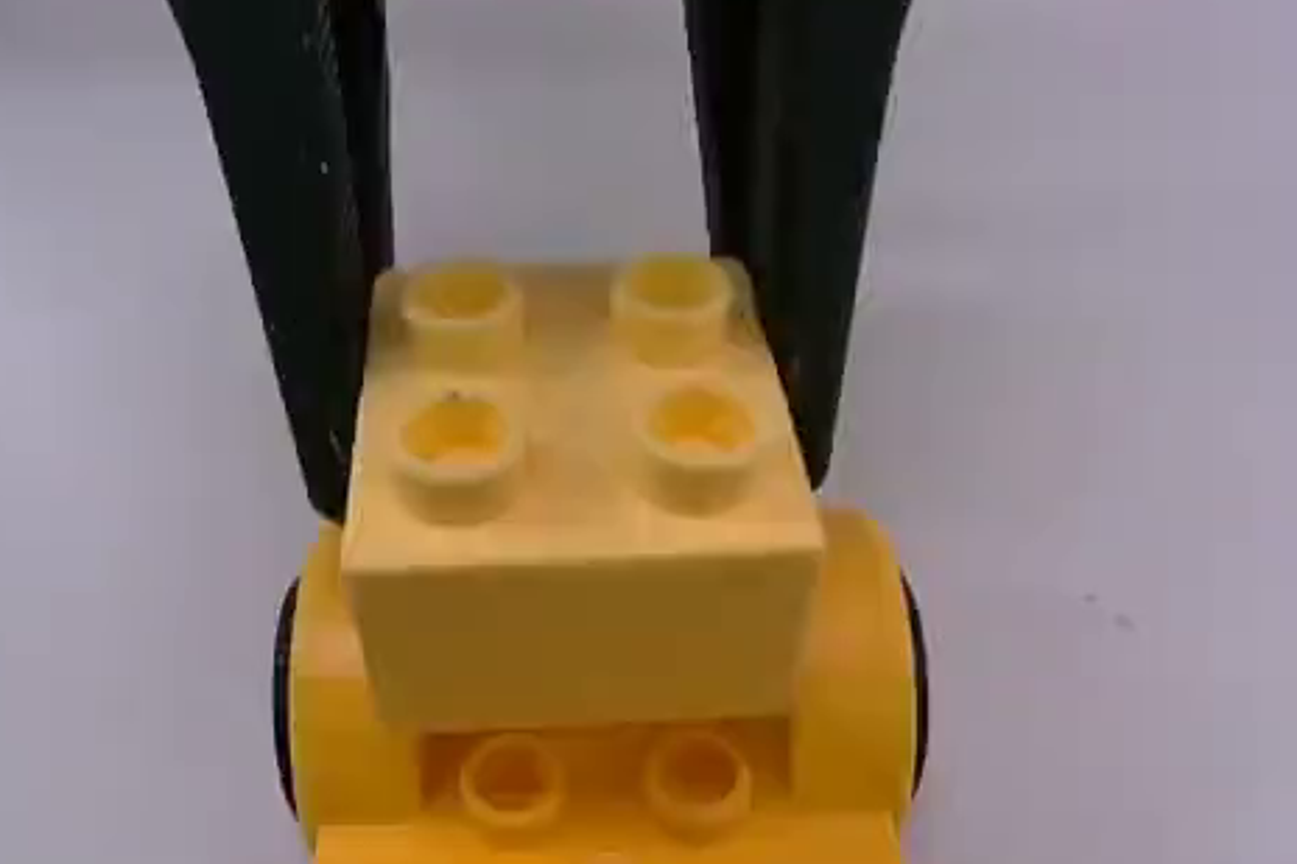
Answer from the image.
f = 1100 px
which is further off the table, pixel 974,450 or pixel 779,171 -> pixel 779,171
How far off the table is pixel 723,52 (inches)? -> 2.3
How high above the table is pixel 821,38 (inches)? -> 2.9
